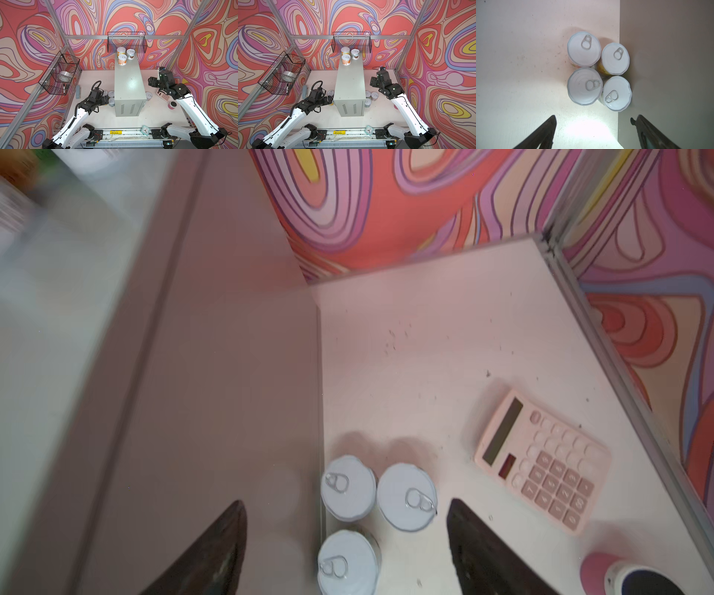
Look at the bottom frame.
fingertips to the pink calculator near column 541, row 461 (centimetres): 36.1
